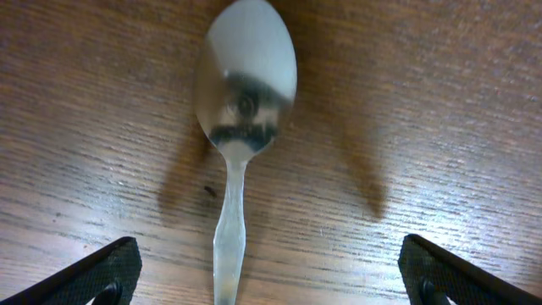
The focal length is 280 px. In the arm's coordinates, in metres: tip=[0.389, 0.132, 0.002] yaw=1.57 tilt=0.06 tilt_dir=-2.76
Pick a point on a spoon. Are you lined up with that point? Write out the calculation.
Spoon: at (247, 68)
Going straight down, the gripper lands at: (270, 228)
Gap right in the image ≈ -0.007 m
Gap up in the image ≈ 0.060 m
Image right, in the arm's axes = (cos(yaw), sin(yaw)) = (cos(1.57), sin(1.57)) = (0.001, 1.000)
Image up, in the arm's axes = (-sin(yaw), cos(yaw)) = (-1.000, 0.001)
Move = gap right * image right + gap up * image up = -0.007 * (0.001, 1.000) + 0.060 * (-1.000, 0.001) = (-0.060, -0.007) m
Goal = tip + move = (0.389, 0.132) + (-0.060, -0.007) = (0.329, 0.125) m
Distance to move = sqrt((-0.060)^2 + (-0.007)^2) = 0.060 m
Lined up (within 0.02 m)? 0.060 >= 0.02, so no
